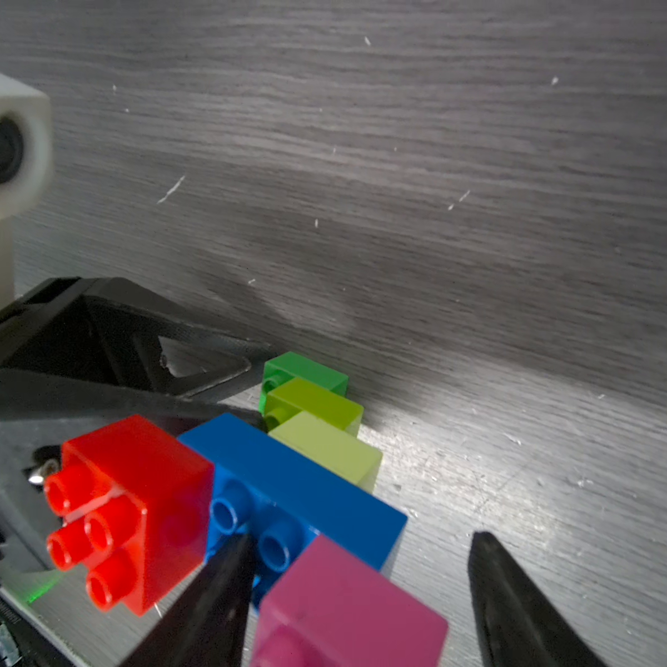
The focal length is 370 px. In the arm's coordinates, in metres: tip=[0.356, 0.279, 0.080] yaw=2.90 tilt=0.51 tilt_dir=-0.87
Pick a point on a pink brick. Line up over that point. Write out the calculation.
Pink brick: at (338, 617)
Spot straight below the gripper: (374, 549)
Gap right in the image ≈ 0.004 m
Gap up in the image ≈ 0.006 m (measured parallel to the ground, though from here the point appears below the landing spot)
Image right, in the arm's axes = (cos(yaw), sin(yaw)) = (cos(2.90), sin(2.90)) = (-0.971, 0.239)
Image up, in the arm's axes = (-sin(yaw), cos(yaw)) = (-0.239, -0.971)
Move = gap right × image right + gap up × image up = 0.004 × (-0.971, 0.239) + 0.006 × (-0.239, -0.971) = (-0.005, -0.005) m
Goal = tip + move = (0.356, 0.279) + (-0.005, -0.005) = (0.351, 0.274) m
Length of the move = √((-0.005)² + (-0.005)²) = 0.007 m
Lined up before the move (within 0.02 m)? 0.007 < 0.02, so yes
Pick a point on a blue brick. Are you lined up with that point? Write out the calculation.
Blue brick: at (285, 501)
Spot straight below the gripper: (374, 549)
Gap right in the image ≈ -0.019 m
Gap up in the image ≈ 0.014 m
Image right, in the arm's axes = (cos(yaw), sin(yaw)) = (cos(2.90), sin(2.90)) = (-0.971, 0.239)
Image up, in the arm's axes = (-sin(yaw), cos(yaw)) = (-0.239, -0.971)
Move = gap right × image right + gap up × image up = -0.019 × (-0.971, 0.239) + 0.014 × (-0.239, -0.971) = (0.015, -0.018) m
Goal = tip + move = (0.356, 0.279) + (0.015, -0.018) = (0.371, 0.261) m
Length of the move = √(0.015² + (-0.018)²) = 0.023 m
Lined up (within 0.02 m)? 0.023 ≥ 0.02, so no
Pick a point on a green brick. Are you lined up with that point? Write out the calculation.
Green brick: at (297, 397)
Spot straight below the gripper: (374, 549)
Gap right in the image ≈ -0.046 m
Gap up in the image ≈ 0.022 m
Image right, in the arm's axes = (cos(yaw), sin(yaw)) = (cos(2.90), sin(2.90)) = (-0.971, 0.239)
Image up, in the arm's axes = (-sin(yaw), cos(yaw)) = (-0.239, -0.971)
Move = gap right × image right + gap up × image up = -0.046 × (-0.971, 0.239) + 0.022 × (-0.239, -0.971) = (0.039, -0.032) m
Goal = tip + move = (0.356, 0.279) + (0.039, -0.032) = (0.395, 0.247) m
Length of the move = √(0.039² + (-0.032)²) = 0.050 m
Lined up (within 0.02 m)? 0.050 ≥ 0.02, so no
